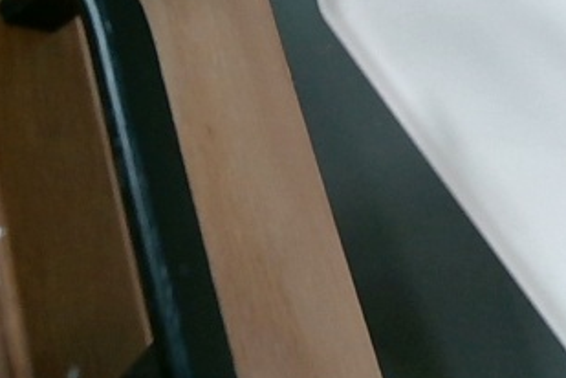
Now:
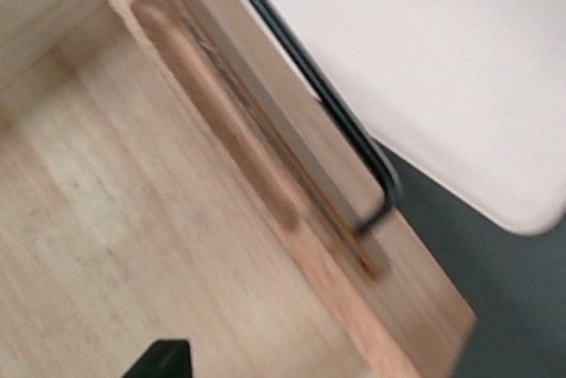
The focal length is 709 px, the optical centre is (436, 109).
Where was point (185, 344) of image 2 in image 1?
on the gripper
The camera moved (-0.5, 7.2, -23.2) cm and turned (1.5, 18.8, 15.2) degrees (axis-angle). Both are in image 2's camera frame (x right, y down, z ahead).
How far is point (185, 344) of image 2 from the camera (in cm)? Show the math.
Same point in image 1: it moves with the camera, so can't triangulate
Depth ~ 14.2 cm
